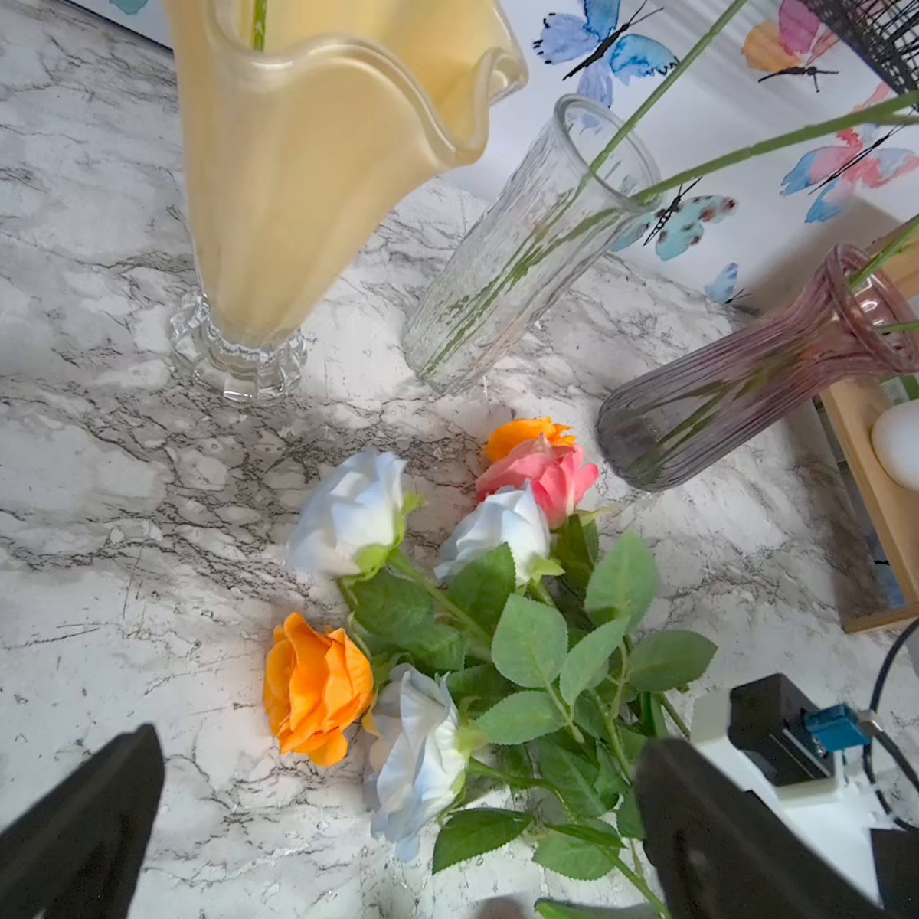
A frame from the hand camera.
Gripper fingertips — closer to the pale blue-white rose at (418, 763) or the purple vase at (678, 416)?

The pale blue-white rose.

Is 10 centimetres more than the distance from the fingertips to the yellow ruffled vase at (322, 122)? True or false?

False.

Tell me which way, left or right, the TCP should go for the pink rose at (551, 467).

Right.

